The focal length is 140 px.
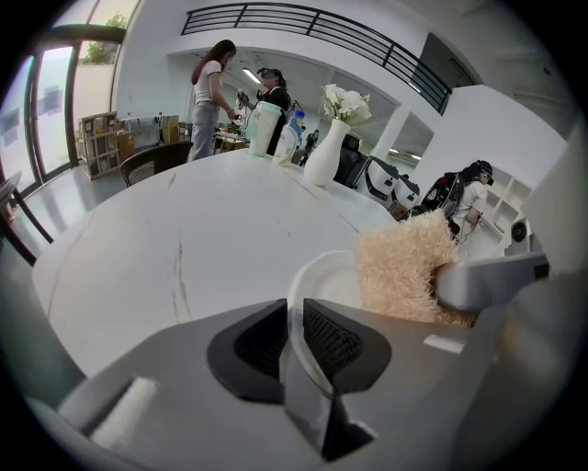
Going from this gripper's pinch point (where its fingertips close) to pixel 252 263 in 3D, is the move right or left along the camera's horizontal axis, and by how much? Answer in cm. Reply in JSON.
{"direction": "left", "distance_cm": 4.9}

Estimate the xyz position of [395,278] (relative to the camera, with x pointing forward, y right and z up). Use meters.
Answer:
(0.076, 0.067, -0.030)

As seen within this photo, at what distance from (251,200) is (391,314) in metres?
0.228

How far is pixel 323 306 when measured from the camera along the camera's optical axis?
0.308 ft

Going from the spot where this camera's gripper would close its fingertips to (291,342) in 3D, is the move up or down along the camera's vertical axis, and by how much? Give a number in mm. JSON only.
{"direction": "down", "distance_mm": 42}

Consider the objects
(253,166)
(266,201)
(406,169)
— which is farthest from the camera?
(406,169)

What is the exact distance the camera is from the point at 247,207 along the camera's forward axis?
20.1cm

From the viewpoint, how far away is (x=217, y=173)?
25.7 centimetres

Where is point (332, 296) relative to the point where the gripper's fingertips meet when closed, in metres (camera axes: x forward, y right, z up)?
(0.027, 0.033, -0.015)

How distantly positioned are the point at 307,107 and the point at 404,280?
21.004ft

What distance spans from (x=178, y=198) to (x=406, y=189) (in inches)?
109.49

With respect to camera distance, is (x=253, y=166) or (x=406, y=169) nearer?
(x=253, y=166)

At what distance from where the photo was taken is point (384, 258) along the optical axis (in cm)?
8.4

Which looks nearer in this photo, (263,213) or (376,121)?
(263,213)

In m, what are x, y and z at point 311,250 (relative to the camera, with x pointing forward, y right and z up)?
(0.179, 0.024, -0.024)

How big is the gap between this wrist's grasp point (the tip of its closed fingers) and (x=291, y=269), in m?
0.039

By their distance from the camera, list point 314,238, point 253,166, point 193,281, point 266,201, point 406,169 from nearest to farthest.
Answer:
1. point 193,281
2. point 314,238
3. point 266,201
4. point 253,166
5. point 406,169

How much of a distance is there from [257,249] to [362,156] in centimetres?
228.6

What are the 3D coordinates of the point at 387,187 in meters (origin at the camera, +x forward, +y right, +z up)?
(1.845, 1.452, 0.698)

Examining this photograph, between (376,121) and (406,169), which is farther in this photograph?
(406,169)

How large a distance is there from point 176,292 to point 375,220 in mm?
468

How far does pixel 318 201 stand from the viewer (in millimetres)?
319

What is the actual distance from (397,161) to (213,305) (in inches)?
230.32

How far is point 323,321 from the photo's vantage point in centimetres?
8.1

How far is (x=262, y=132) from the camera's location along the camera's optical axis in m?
0.420

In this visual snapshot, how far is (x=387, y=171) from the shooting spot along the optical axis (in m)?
1.700

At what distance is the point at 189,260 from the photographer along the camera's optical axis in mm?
107
